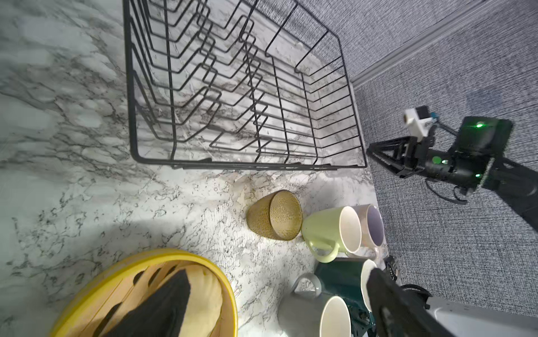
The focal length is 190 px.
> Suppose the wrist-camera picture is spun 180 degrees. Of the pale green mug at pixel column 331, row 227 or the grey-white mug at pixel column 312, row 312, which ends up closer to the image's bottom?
The pale green mug
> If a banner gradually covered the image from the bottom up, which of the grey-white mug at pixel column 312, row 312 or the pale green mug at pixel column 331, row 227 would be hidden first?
The grey-white mug
